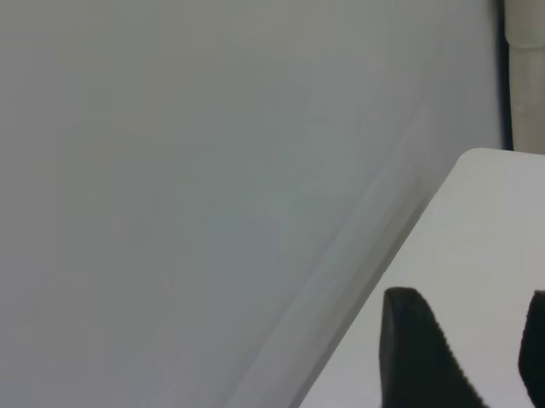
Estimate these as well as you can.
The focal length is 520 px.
> How far does the spot at (169, 76) sit from the spot at (515, 119)?
1: 95.3 centimetres 2: 48.7 centimetres 3: 24.9 centimetres
1
> For this image, determine the depth of the spot at (169, 76).
1: 128.8 centimetres 2: 78.2 centimetres 3: 28.8 centimetres 4: 47.5 centimetres
4
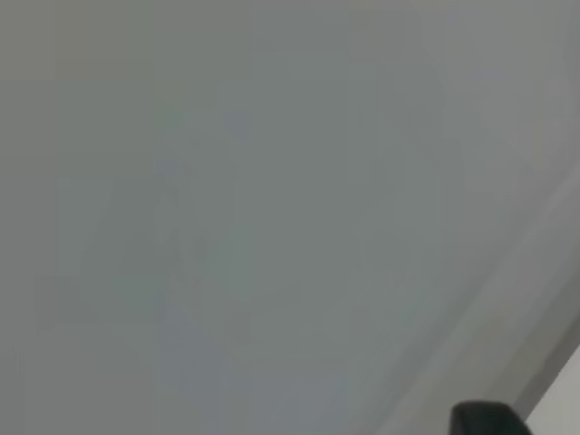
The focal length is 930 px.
> How far does the spot at (322, 406) sit from the spot at (173, 32)?
1: 50.5 centimetres 2: 28.3 centimetres
2
> For this image, determine the depth of the spot at (568, 278).
1: 39.7 centimetres 2: 81.7 centimetres
2
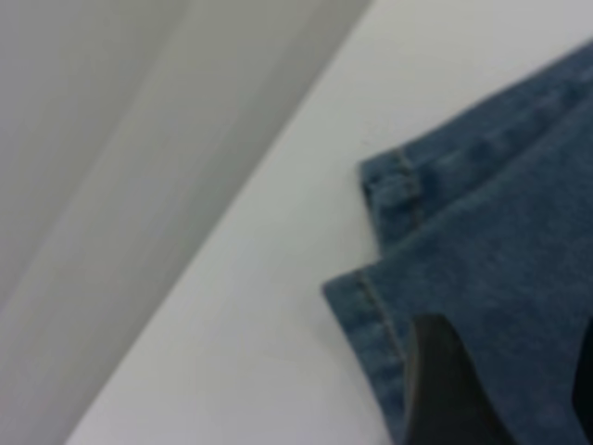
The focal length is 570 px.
> How far does the spot at (6, 41) sit from the spot at (32, 252)?
1: 11.5 centimetres 2: 20.3 centimetres
1
> For this image, determine the depth of the spot at (95, 21).
1: 26.7 centimetres 2: 48.5 centimetres 3: 14.7 centimetres
1
